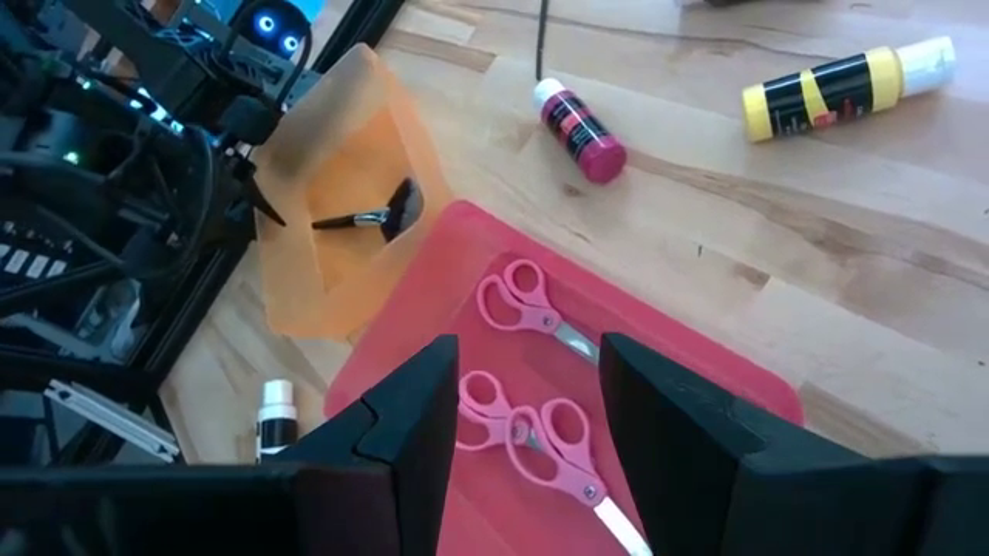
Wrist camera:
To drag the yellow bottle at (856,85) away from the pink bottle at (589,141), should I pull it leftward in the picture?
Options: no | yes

no

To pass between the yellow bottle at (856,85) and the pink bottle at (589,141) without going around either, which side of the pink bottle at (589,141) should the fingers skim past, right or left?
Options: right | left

right

